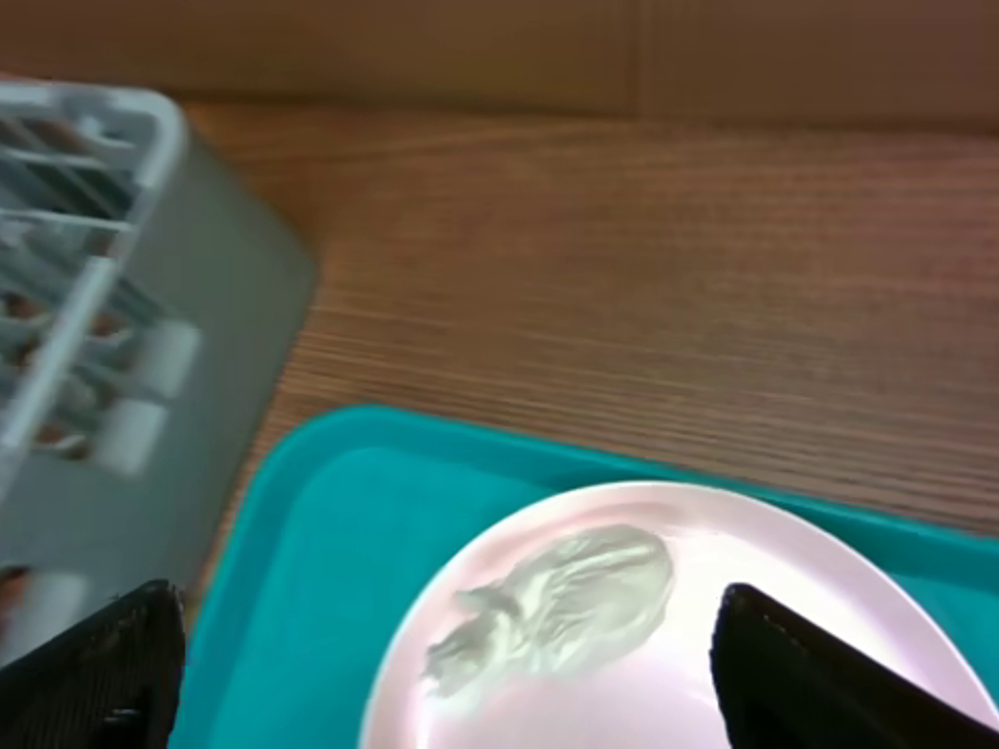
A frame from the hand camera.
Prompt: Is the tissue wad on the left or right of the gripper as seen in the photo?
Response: right

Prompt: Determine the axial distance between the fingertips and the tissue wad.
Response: 0.092 m

